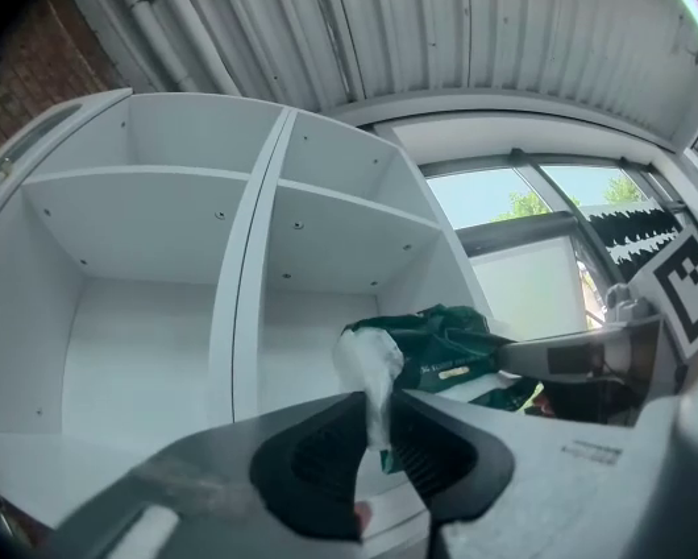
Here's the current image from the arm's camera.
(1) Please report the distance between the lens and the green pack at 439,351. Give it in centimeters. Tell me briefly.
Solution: It's 12.8 cm away.
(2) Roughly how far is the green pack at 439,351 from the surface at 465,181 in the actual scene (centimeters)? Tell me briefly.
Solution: Straight line: 141.6 cm.
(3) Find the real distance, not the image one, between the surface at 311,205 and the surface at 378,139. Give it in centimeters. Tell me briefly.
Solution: About 34.5 cm apart.
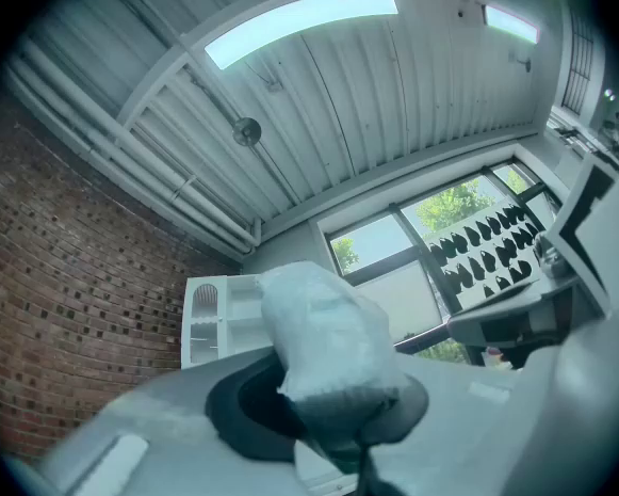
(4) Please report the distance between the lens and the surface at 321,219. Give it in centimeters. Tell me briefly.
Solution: It's 186.6 cm away.
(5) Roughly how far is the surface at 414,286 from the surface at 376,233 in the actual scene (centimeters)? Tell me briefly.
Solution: Straight line: 76.1 cm.
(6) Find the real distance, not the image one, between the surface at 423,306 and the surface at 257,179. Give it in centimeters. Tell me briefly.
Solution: About 220.1 cm apart.
